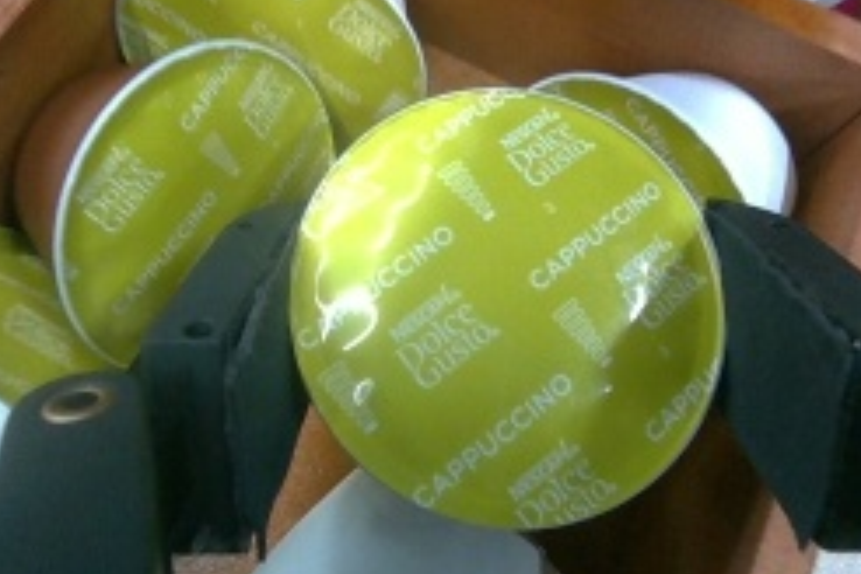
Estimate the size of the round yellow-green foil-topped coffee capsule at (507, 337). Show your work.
Real size ≈ 4.8 cm
Edge pixels: (507, 89), (507, 526)
Apparent size = 526 - 89 = 437 px
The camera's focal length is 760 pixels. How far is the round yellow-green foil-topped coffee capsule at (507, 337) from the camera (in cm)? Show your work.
Distance = focal length · real size / apparent size = 760 · 4.8 / 437 = 8.3 cm
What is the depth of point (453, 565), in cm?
9.9
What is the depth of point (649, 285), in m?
0.084
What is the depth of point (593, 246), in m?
0.084
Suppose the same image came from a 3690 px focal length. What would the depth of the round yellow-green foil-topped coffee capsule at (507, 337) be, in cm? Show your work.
Distance = focal length · real size / apparent size = 3690 · 4.8 / 437 = 40.5 cm
